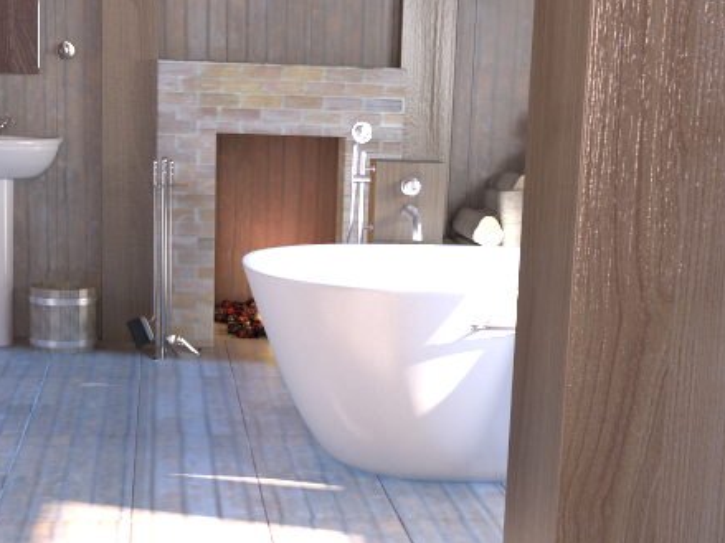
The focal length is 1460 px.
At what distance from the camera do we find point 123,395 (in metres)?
5.75

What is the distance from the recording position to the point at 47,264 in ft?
22.6

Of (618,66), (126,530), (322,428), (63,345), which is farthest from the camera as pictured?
(63,345)

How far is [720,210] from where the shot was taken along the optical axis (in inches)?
61.5

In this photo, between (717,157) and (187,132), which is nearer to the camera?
(717,157)

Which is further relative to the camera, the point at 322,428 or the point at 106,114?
the point at 106,114

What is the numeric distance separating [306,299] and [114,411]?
4.40 ft

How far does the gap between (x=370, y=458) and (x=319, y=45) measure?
283 cm

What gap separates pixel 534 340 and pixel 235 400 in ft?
13.4

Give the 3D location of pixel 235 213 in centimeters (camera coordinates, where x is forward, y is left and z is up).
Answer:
(814, 70, 32)

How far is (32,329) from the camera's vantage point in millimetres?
6591

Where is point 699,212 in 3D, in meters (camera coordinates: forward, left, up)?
(1.56, -0.36, 0.06)

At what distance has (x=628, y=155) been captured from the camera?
1.54 meters

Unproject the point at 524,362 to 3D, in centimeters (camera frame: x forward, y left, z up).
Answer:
(176, -20, -11)

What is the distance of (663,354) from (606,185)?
194mm

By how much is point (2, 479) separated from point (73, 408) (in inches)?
38.8

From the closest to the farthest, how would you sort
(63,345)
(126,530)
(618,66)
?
(618,66), (126,530), (63,345)

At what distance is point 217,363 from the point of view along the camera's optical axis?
21.1ft

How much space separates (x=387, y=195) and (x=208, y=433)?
1126mm

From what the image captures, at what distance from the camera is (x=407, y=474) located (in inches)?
182

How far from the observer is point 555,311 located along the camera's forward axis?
1.62 metres

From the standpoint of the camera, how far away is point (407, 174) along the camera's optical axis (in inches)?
218

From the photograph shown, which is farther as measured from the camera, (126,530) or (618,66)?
(126,530)
